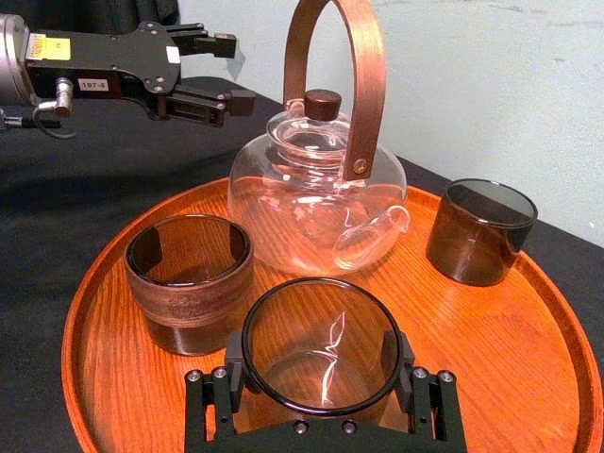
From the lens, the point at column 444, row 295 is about 27 cm away.
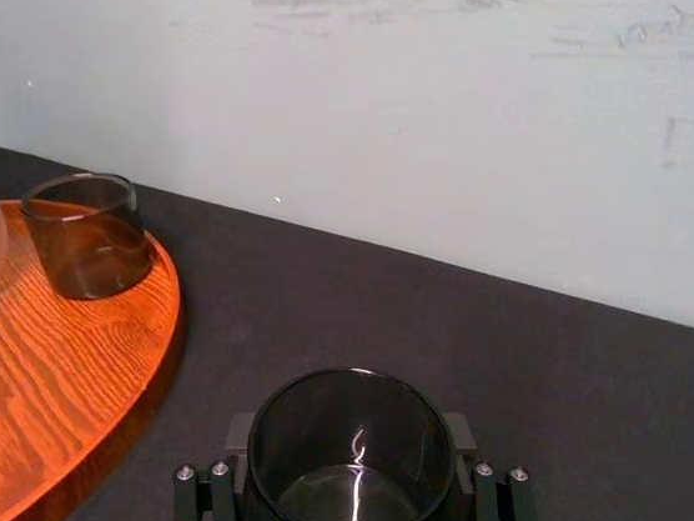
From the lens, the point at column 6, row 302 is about 30 cm away.
